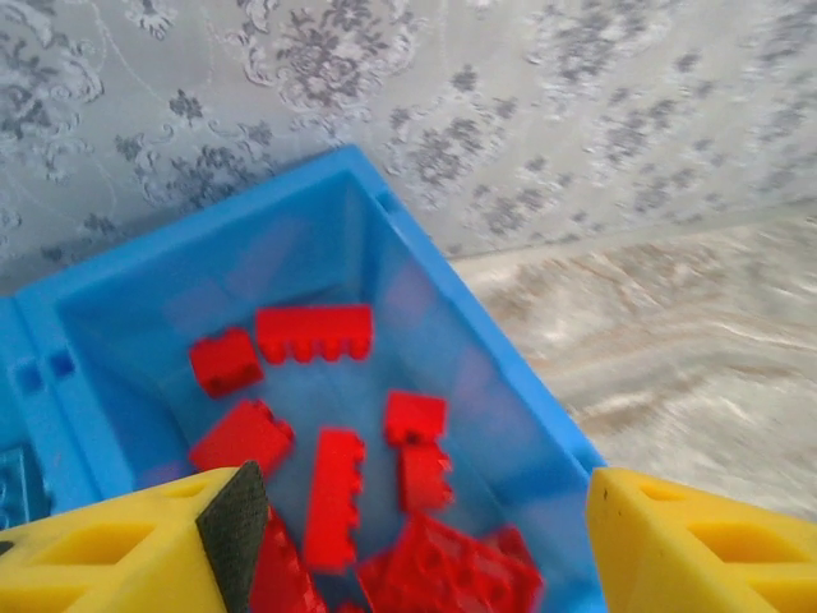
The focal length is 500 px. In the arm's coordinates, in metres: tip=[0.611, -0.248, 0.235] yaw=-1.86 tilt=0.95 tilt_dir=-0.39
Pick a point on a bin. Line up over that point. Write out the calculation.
Bin: pixel (511, 383)
Going straight down, the gripper lands at: (372, 546)
Error right in the picture ≈ 0.048 m
Error up in the picture ≈ 0.054 m
Picture right, in the arm's axes = (cos(yaw), sin(yaw)) = (cos(-1.86), sin(-1.86)) = (-0.285, -0.958)
Picture up, in the arm's axes = (-sin(yaw), cos(yaw)) = (0.958, -0.285)
Move = error right × picture right + error up × picture up = 0.048 × (-0.285, -0.958) + 0.054 × (0.958, -0.285) = (0.038, -0.061) m
New position = tip + move = (0.611, -0.248) + (0.038, -0.061) = (0.649, -0.309) m
Length of the move = √(0.038² + (-0.061)²) = 0.072 m
Already lined up (within 0.02 m)? 0.072 ≥ 0.02, so no
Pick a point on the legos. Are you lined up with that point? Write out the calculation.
Legos: pixel (335, 493)
Going straight down, the gripper lands at: (372, 546)
Error right in the picture ≈ -0.020 m
Error up in the picture ≈ 0.021 m
Picture right, in the arm's axes = (cos(yaw), sin(yaw)) = (cos(-1.86), sin(-1.86)) = (-0.285, -0.958)
Picture up, in the arm's axes = (-sin(yaw), cos(yaw)) = (0.958, -0.285)
Move = error right × picture right + error up × picture up = -0.020 × (-0.285, -0.958) + 0.021 × (0.958, -0.285) = (0.026, 0.013) m
New position = tip + move = (0.611, -0.248) + (0.026, 0.013) = (0.637, -0.235) m
Length of the move = √(0.026² + 0.013²) = 0.029 m
Lined up (within 0.02 m)? 0.029 ≥ 0.02, so no
